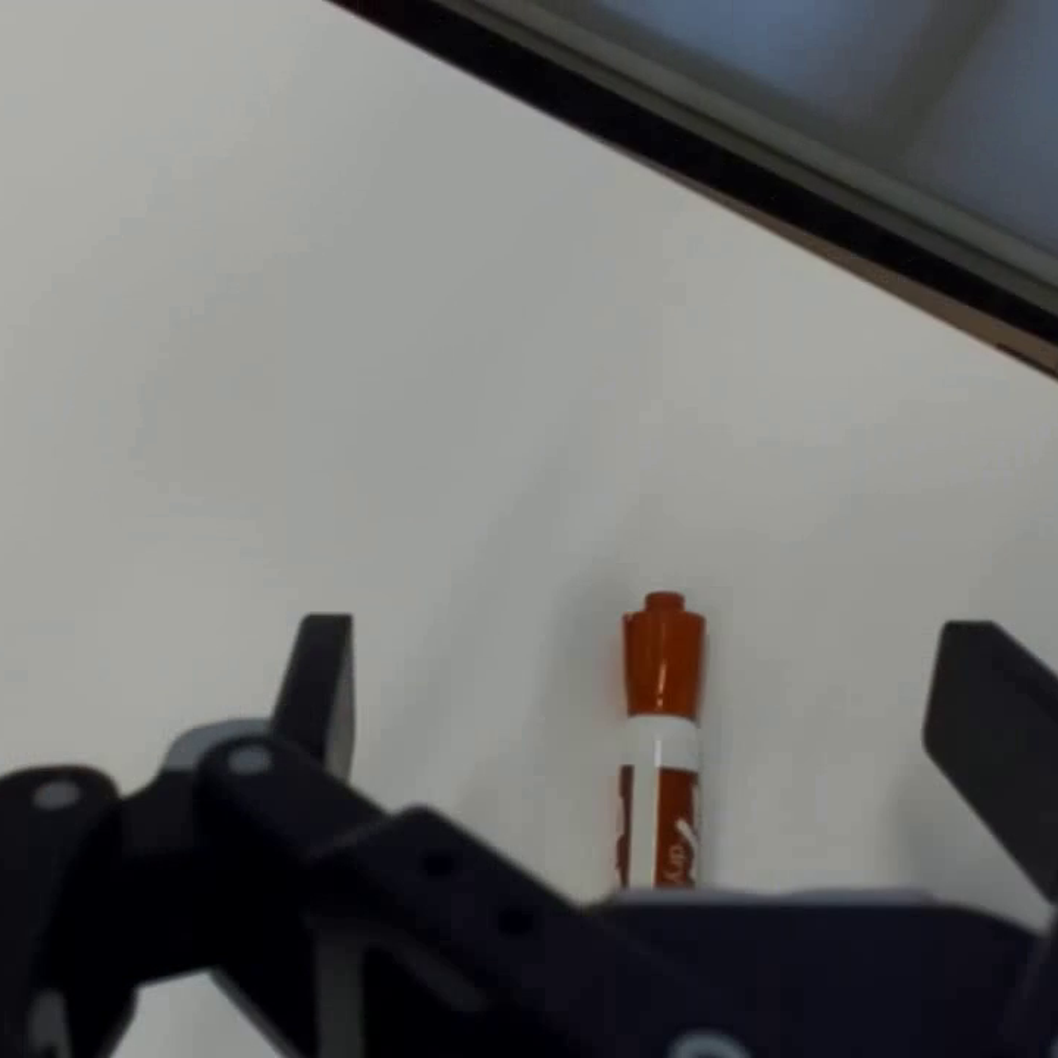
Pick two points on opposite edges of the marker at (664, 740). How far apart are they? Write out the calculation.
Actual size ≈ 1.7 cm
Opposite edges: (625, 739), (698, 741)
Apparent size = √((698 − 625)² + (741 − 739)²) = 73 px
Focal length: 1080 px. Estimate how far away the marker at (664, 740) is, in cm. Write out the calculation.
Distance from the camera = focal length × actual size ÷ apparent size = 1080 × 1.7 ÷ 73 = 25.2 cm
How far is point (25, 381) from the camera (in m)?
0.268
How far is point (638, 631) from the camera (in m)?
0.251
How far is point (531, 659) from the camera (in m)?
0.254
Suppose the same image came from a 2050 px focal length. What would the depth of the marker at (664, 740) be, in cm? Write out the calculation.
Distance from the camera = focal length × actual size ÷ apparent size = 2050 × 1.7 ÷ 73 = 47.7 cm
